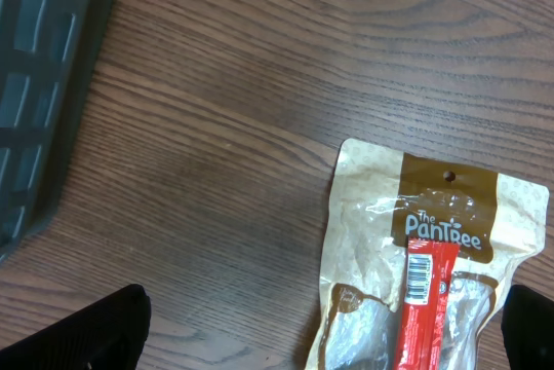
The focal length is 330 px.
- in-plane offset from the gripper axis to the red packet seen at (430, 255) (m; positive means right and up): 0.07, -0.06
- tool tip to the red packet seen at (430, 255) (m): 0.14
